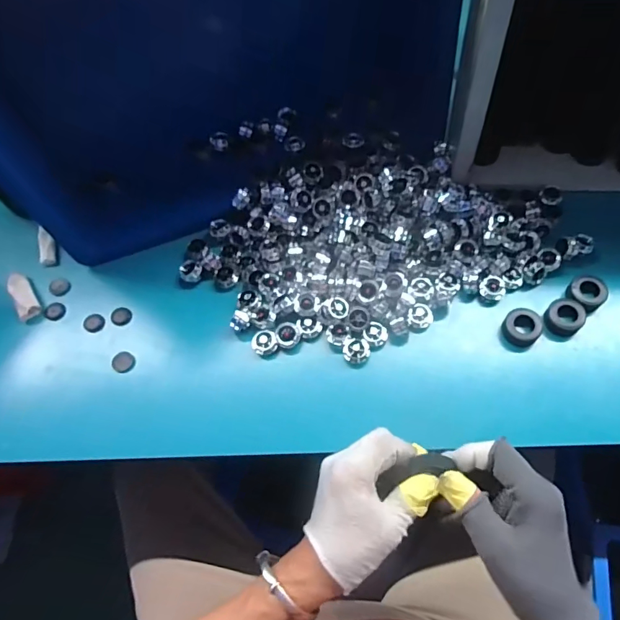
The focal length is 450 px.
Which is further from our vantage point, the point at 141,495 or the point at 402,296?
the point at 141,495

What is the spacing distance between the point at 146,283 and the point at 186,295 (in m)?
0.048

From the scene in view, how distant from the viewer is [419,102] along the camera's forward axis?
0.531 meters

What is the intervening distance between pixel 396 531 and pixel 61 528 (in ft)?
4.231

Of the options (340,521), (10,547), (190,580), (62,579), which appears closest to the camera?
(340,521)

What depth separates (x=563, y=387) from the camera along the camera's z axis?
403mm

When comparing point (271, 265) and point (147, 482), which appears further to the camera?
point (147, 482)

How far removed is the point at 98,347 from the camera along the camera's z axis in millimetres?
490

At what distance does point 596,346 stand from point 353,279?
0.845ft

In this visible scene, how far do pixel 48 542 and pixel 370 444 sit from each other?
4.238ft

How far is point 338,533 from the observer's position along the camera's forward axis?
1.043ft

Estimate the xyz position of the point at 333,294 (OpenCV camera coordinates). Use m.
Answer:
(0.026, -0.014, 0.456)

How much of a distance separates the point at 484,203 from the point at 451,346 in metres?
0.165

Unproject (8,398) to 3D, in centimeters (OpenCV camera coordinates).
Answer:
(-30.1, 9.3, 48.2)

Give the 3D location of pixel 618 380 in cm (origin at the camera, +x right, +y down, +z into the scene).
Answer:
(29.9, 6.9, 39.8)

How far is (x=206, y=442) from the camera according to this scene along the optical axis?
0.441 meters

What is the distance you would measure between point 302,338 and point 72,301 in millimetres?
257

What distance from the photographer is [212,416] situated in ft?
1.482

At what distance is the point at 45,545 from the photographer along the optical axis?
4.093 ft

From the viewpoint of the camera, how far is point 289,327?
459 mm

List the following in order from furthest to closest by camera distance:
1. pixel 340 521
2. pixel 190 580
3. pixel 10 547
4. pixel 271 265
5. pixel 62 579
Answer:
pixel 62 579 → pixel 10 547 → pixel 190 580 → pixel 271 265 → pixel 340 521

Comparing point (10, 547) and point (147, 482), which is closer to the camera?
point (147, 482)

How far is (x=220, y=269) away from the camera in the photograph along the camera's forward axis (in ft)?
1.666
